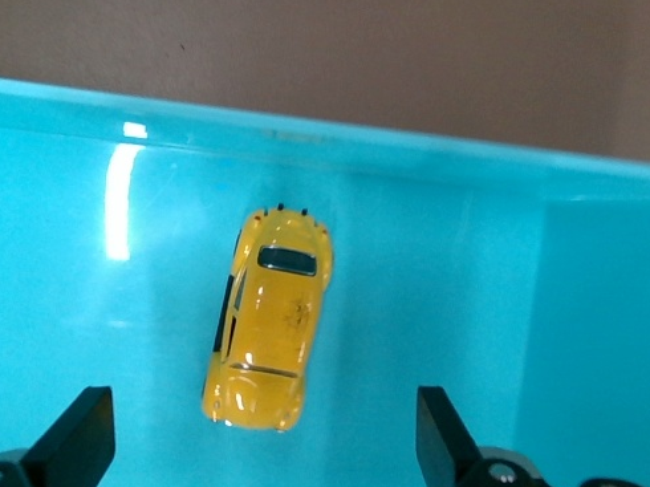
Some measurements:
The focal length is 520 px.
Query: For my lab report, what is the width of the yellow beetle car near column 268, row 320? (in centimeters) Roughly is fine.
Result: About 4 cm.
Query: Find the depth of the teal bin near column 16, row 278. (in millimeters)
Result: Its depth is about 242 mm.
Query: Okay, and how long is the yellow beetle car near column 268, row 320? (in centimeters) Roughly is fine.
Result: I'd say 9 cm.
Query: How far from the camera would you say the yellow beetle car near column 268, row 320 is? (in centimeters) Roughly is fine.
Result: The yellow beetle car near column 268, row 320 sits about 21 cm away.
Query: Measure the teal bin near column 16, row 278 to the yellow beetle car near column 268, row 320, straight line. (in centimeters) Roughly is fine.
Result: Straight line: 13 cm.
